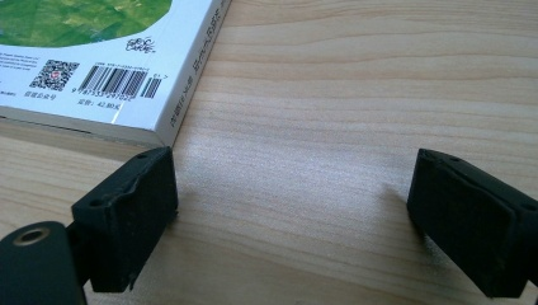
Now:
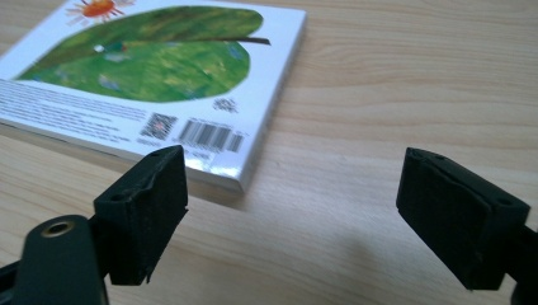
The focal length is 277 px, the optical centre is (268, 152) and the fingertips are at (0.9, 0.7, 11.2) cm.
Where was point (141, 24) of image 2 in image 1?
out of view
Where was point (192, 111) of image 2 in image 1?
[98, 54]
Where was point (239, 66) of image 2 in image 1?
[158, 0]
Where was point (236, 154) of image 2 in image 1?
[151, 100]
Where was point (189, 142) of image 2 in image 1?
[93, 91]
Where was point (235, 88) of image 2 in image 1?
[154, 25]
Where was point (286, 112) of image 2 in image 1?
[221, 55]
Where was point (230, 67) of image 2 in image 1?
[148, 1]
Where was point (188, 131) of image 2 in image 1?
[92, 78]
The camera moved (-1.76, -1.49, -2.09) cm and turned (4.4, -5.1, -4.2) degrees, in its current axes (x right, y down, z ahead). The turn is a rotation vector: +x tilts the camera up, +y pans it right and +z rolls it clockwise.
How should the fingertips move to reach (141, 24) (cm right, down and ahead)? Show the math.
In image 1: out of view, so can't triangulate
Depth ≈ 18.9 cm
Right of the camera ≈ -8.8 cm
Down from the camera ≈ -8.8 cm
From the fingertips = (right, down, depth) - fingertips = (-8.8, -8.8, 18.9) - (0.9, 0.7, 11.2) = (-9.7, -9.5, 7.7) cm
Between the fingers? no
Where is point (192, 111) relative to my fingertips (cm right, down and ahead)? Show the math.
In image 1: (98, 54)
Lens distortion: small
With the camera's turn undone = (98, 54) rotated by (-4.4, 5.1, 4.2) degrees = (140, 71)
Shift in x = 140 - 192 = -52 px
Pixels from centre = 140 - 268 = -128 px
Depth = (focal length × move right - pixels from centre × move ahead) / shift = (277 × (-1.76) - (-128) × (-2.09)) / (-52) = (-487.52 - 267.52) / (-52) = -755.04 / (-52) = 14.5 cm
Right of the camera = (x - centre x) × depth / focal length = (192 - 268) × 14.5 / 277 = -4.0 cm
Down from the camera = (y - centre y) × depth / focal length = (111 - 152) × 14.5 / 277 = -2.1 cm
From the fingertips = (right, down, depth) - fingertips = (-4.0, -2.1, 14.5) - (0.9, 0.7, 11.2) = (-4.9, -2.8, 3.3) cm
Between the fingers? no
